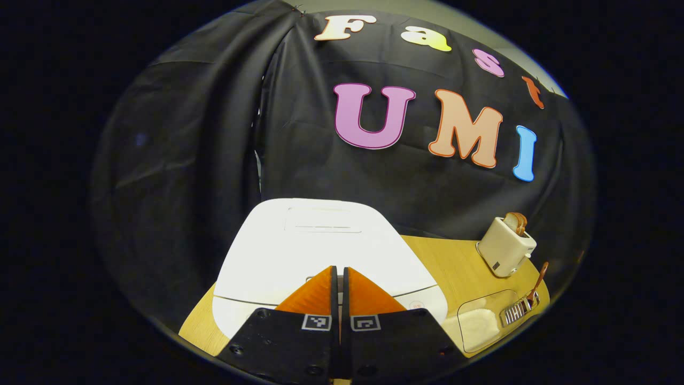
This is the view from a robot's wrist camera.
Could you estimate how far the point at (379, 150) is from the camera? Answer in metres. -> 0.564
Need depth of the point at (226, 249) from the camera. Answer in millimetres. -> 537
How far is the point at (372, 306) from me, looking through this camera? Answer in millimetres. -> 85
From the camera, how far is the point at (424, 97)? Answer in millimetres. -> 442
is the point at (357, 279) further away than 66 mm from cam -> yes
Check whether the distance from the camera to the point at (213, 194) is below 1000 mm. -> yes
